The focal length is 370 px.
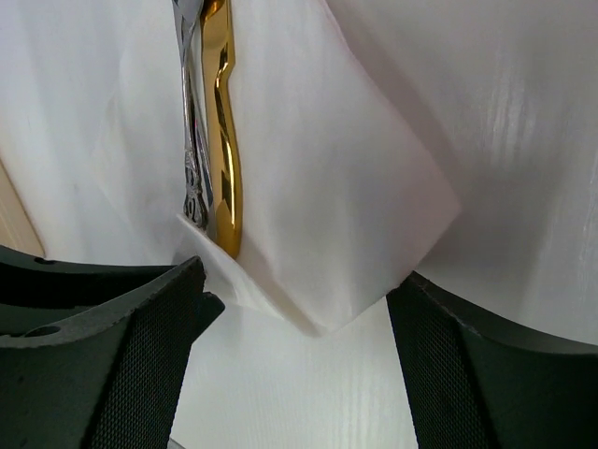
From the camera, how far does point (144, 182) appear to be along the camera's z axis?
0.786 ft

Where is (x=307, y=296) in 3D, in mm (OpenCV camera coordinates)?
(4, 36, 183)

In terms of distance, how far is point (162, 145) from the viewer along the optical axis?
22.0 cm

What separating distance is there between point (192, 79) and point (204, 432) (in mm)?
254

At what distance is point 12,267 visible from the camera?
16.5 cm

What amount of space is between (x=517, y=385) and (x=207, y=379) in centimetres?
23.6

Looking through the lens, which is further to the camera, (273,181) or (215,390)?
(215,390)

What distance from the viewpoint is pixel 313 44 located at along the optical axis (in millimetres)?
148

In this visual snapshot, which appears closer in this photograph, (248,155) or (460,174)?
(460,174)

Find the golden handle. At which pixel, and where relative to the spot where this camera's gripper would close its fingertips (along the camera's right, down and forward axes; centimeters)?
[225,159], offset (-3.6, -5.1, 3.9)

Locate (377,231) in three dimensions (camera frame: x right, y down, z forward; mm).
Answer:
(32, 3, 152)

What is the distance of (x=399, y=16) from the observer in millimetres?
127

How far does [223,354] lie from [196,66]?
0.174 meters

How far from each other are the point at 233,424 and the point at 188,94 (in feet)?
0.713

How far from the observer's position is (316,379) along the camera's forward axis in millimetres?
195

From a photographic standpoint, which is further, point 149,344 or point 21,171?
point 21,171

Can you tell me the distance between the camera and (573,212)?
0.113 metres

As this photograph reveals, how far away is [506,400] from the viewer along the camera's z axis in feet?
0.210
